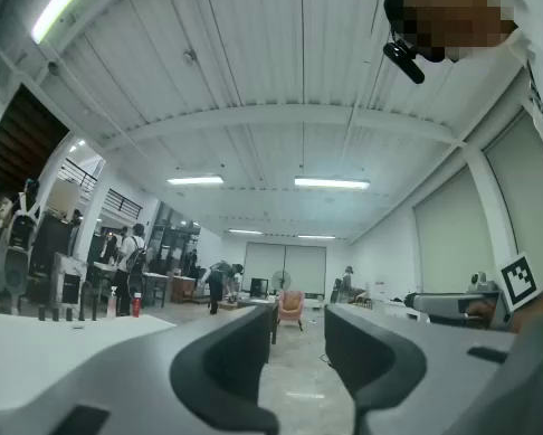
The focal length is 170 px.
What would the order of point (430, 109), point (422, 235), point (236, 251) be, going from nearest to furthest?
1. point (430, 109)
2. point (422, 235)
3. point (236, 251)

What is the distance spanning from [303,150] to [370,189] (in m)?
1.655

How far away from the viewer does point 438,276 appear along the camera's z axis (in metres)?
1.827

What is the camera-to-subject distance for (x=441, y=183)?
1.869 m

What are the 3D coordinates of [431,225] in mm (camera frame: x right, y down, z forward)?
(2766, 114, 2144)

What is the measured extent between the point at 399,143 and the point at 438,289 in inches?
94.10

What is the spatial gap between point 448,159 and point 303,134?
2.285 meters

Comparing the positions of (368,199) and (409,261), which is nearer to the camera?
(409,261)

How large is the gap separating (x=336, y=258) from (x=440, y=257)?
2830 mm

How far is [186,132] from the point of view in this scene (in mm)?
2286

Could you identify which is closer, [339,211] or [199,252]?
[339,211]

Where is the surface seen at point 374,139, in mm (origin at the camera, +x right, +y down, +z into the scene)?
(1361, -1084, 1896)

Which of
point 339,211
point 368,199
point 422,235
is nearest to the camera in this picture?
point 422,235

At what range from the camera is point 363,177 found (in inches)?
105.41

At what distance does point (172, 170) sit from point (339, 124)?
3.193m

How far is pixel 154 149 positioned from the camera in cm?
265.4

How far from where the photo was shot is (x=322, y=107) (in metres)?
1.615

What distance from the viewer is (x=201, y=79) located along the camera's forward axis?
60.01 inches

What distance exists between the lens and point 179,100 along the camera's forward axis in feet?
5.793

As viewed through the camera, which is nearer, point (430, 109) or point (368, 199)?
point (430, 109)

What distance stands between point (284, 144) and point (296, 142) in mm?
187

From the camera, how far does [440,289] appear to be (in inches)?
67.87

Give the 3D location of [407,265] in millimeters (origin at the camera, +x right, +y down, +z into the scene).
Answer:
(2621, 939, 2561)
